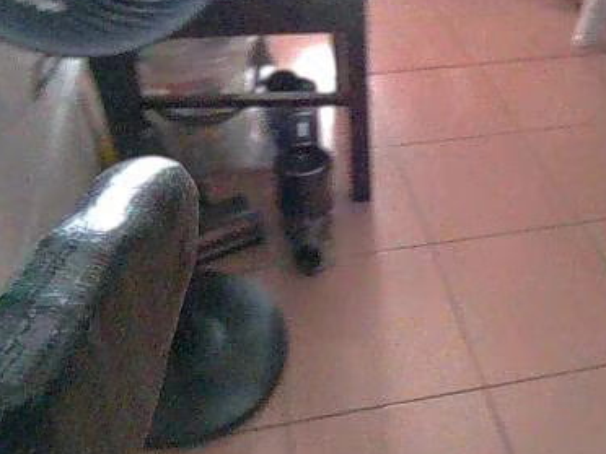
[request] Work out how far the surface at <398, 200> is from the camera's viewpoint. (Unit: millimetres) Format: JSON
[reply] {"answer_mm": 1079}
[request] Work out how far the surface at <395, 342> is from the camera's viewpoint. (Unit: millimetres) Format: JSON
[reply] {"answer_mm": 907}
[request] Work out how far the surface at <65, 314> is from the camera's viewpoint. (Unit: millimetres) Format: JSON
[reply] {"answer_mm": 66}
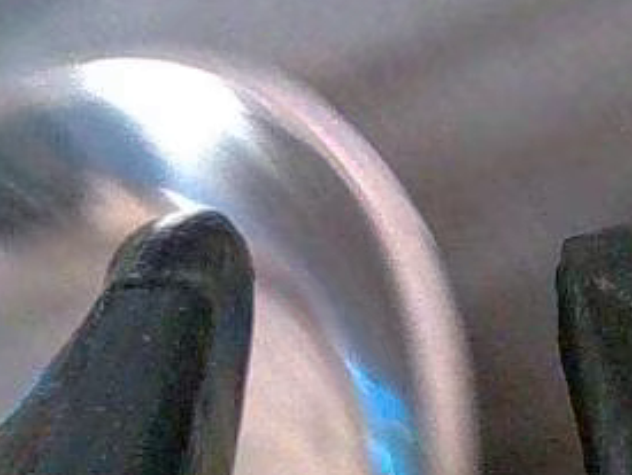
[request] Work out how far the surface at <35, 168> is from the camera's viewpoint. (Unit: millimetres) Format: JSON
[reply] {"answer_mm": 187}
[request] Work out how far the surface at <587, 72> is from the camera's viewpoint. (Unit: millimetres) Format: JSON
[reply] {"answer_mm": 144}
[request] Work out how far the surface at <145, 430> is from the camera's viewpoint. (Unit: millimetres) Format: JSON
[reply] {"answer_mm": 63}
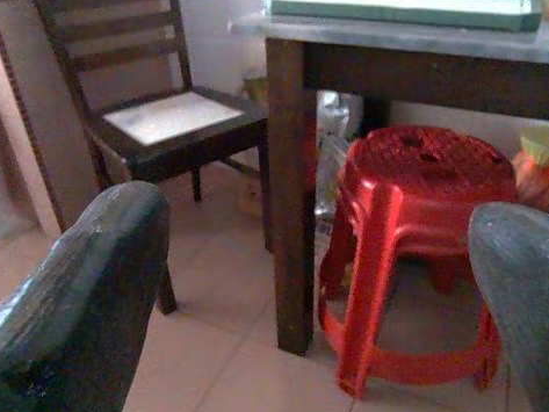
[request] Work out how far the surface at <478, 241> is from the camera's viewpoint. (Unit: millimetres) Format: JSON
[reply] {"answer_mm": 95}
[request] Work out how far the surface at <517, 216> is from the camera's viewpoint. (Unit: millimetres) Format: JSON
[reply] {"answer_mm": 86}
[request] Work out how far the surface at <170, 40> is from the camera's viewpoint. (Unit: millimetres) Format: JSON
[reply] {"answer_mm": 1153}
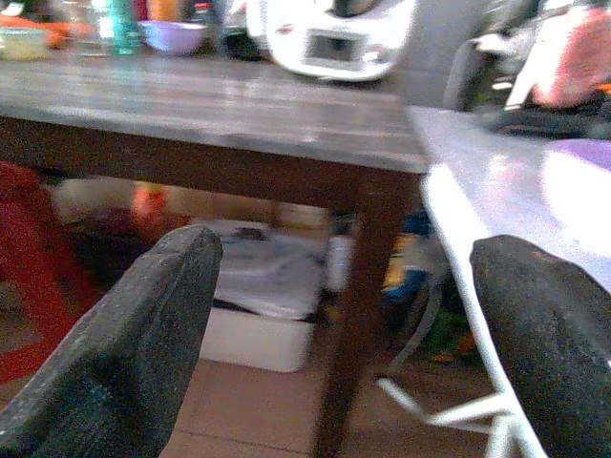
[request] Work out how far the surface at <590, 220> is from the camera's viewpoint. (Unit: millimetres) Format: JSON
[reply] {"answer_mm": 247}
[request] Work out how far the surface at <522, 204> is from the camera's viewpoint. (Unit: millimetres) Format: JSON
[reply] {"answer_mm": 336}
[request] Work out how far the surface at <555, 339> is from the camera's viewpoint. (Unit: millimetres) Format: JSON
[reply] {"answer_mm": 68}
